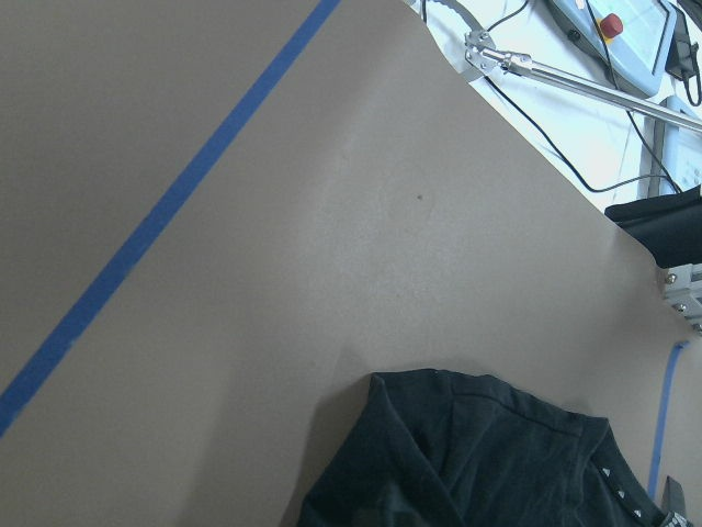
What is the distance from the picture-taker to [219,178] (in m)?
0.27

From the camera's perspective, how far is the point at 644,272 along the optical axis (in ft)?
1.47

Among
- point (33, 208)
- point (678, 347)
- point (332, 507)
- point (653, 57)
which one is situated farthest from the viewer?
point (653, 57)

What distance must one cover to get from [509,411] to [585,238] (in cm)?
17.1

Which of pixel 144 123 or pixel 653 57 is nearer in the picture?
pixel 144 123

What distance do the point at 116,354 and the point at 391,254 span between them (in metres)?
0.16

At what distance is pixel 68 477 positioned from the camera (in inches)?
8.11

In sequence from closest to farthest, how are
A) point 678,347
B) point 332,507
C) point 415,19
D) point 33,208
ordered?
point 33,208 → point 332,507 → point 415,19 → point 678,347

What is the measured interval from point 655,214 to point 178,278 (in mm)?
428

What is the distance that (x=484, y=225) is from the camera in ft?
1.19

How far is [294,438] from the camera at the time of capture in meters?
0.26

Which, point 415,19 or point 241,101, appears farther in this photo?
point 415,19

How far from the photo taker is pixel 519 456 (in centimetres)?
32.3

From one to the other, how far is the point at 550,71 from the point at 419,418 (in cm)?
46.8

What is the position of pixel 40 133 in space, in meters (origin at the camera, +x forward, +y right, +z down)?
(0.232, -0.142, -0.061)

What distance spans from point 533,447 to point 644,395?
143 millimetres

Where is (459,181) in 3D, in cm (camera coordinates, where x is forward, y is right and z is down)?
(36.1, 7.6, -6.0)

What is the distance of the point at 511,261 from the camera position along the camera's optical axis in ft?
1.21

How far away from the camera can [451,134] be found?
1.208ft

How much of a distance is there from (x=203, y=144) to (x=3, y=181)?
9.2cm

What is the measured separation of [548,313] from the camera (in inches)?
14.76

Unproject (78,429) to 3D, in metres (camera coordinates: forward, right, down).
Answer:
(0.212, -0.114, 0.068)

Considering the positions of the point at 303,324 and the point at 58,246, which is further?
the point at 303,324
